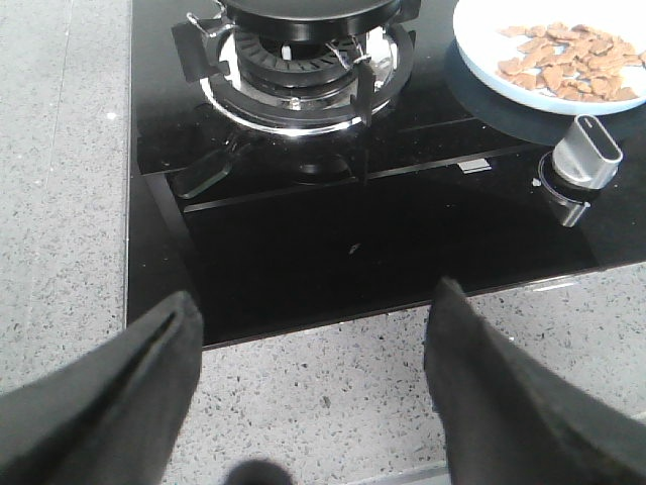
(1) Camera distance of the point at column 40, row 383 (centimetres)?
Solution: The point at column 40, row 383 sits about 7.3 centimetres away.
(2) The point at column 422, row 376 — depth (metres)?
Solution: That's 0.279 metres.
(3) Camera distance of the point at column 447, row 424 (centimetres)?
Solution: About 10.4 centimetres from the camera.
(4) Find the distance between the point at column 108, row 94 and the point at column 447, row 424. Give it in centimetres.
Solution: Around 41.1 centimetres.
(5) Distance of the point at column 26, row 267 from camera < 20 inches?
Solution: yes
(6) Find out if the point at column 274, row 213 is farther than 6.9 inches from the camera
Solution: yes
